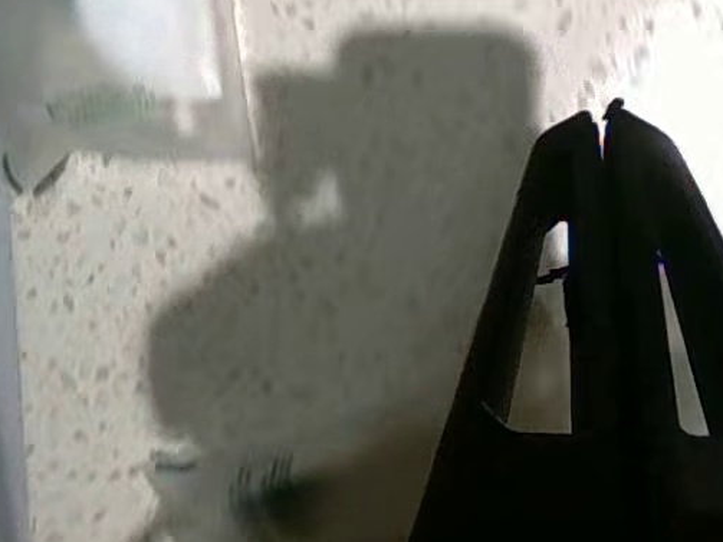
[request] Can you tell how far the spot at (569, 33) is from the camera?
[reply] 8.9 in from the camera.
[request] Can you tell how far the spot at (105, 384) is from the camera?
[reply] 10.6 in from the camera.
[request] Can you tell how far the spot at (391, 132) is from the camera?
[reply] 9.5 in from the camera.
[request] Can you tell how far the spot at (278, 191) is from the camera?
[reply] 9.9 in from the camera.
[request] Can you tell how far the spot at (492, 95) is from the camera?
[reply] 9.2 in from the camera.
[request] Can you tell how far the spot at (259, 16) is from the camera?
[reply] 9.6 in from the camera.
